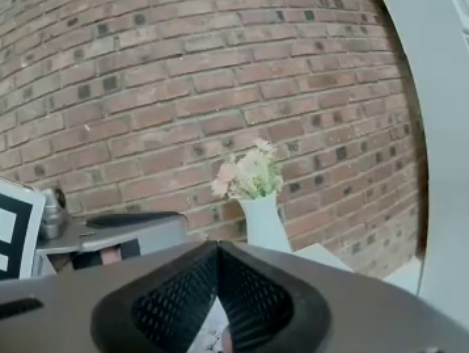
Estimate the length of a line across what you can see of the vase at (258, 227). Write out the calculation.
Actual size ≈ 7.1 cm
Endpoints: (246, 230), (281, 222)
Size in the image = √((281 - 246)² + (230 - 222)²) = 36 px
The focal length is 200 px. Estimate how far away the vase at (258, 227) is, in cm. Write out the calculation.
Depth = focal length × actual size / size in the image = 200 × 7.1 / 36 = 39.4 cm
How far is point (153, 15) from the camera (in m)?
0.492
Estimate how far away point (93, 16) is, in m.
0.466
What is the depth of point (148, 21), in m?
0.491
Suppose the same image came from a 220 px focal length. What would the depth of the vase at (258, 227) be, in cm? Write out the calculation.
Depth = focal length × actual size / size in the image = 220 × 7.1 / 36 = 43.4 cm
